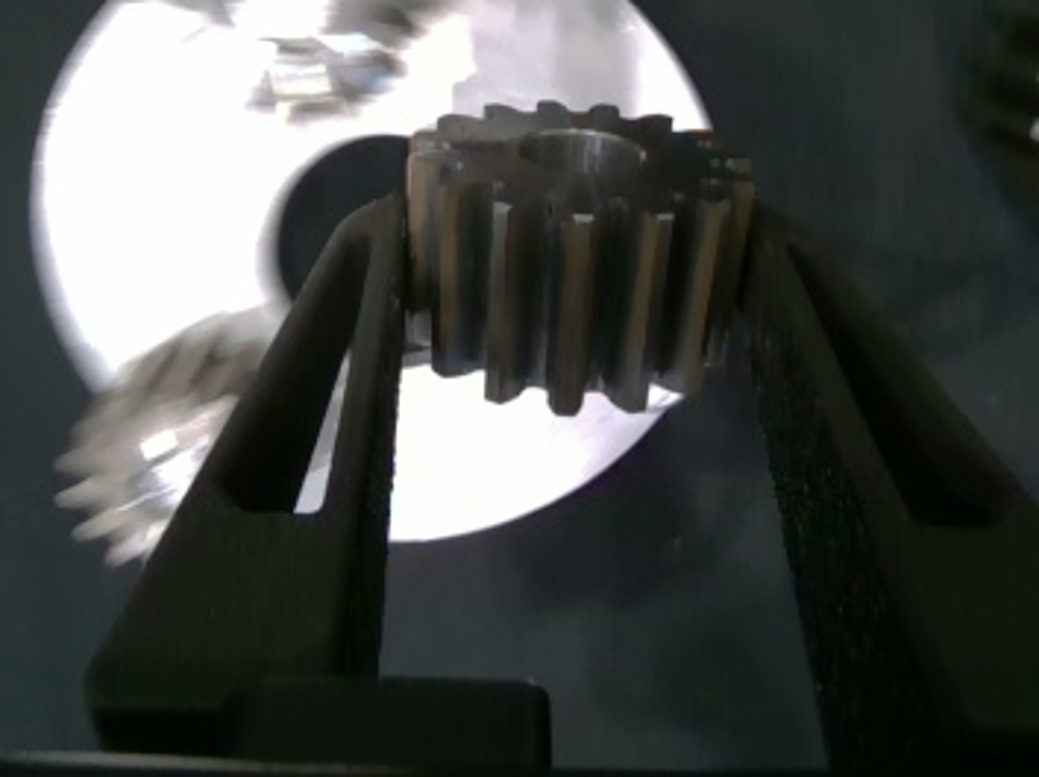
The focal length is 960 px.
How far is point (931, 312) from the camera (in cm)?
21.0
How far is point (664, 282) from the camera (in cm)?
10.8
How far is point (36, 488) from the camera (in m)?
0.221
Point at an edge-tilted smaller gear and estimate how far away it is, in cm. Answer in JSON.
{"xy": [579, 212], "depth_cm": 10.4}
